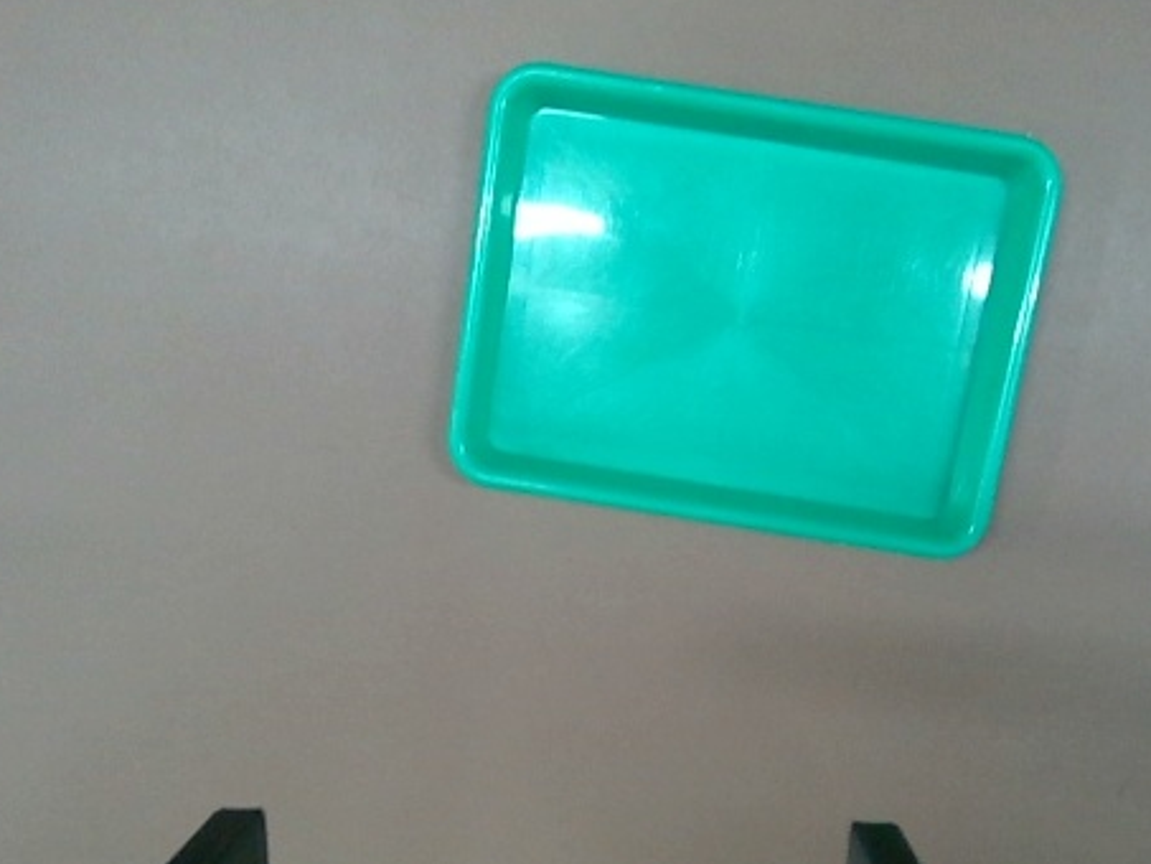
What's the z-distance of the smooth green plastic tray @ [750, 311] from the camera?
61.3 cm
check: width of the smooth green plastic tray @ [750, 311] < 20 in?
yes
